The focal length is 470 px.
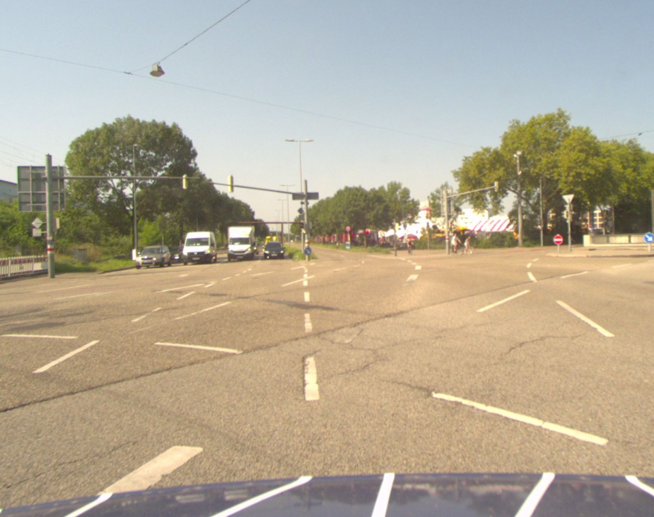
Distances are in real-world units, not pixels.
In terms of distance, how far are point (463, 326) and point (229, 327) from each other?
4.04m

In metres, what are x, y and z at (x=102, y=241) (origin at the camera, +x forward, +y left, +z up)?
(50.88, 21.89, 1.80)

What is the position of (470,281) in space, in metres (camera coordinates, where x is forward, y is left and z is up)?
(13.47, -4.31, -0.66)

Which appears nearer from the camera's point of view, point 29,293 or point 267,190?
point 29,293

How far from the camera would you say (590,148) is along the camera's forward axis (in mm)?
50462

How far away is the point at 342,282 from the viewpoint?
14722 millimetres

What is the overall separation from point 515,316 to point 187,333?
18.6 feet

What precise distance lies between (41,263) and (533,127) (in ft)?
173

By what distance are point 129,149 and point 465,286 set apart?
37.9 m

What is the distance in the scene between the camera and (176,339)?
7.86 meters

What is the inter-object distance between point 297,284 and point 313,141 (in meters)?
28.8

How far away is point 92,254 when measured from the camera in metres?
42.1

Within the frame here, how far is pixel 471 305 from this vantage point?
9.32m

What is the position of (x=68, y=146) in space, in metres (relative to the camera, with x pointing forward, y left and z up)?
(42.83, 21.27, 9.58)

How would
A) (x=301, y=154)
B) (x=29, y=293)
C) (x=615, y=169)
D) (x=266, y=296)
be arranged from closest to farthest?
(x=266, y=296)
(x=29, y=293)
(x=301, y=154)
(x=615, y=169)

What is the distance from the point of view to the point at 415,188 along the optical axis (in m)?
67.9

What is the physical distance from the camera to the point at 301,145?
40982 millimetres

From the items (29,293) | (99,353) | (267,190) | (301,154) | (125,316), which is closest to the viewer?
(99,353)

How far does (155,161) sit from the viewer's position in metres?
43.1

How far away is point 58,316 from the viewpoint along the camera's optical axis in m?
11.3

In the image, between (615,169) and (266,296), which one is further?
(615,169)

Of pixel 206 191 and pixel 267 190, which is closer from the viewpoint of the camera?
pixel 267 190

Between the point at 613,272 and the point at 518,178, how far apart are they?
140 ft
